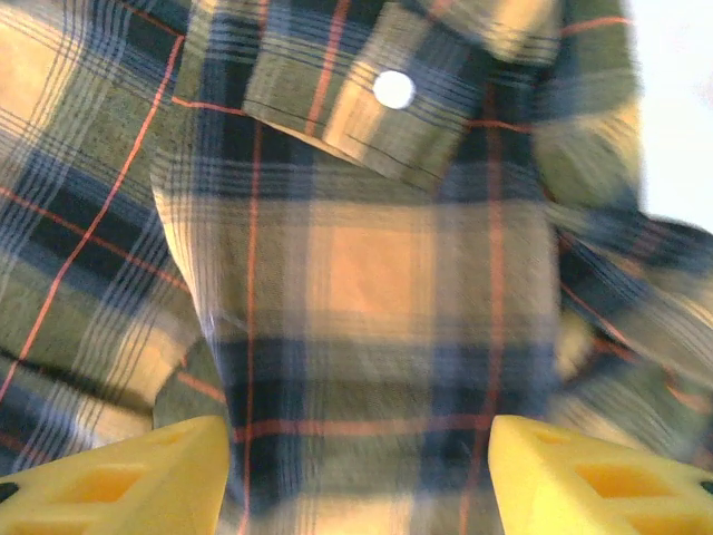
If the plaid cloth at <241, 240> were picked up and set down at the white button, which way would it have moved across the image: left or right? Return JSON.
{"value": "right"}
Regarding the picture, is the plaid cloth at <241, 240> down or up from the white button? Return JSON.
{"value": "down"}
Is a 9.6 in forward movement of the gripper going to overshoot the white button with the fingertips? Return JSON.
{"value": true}
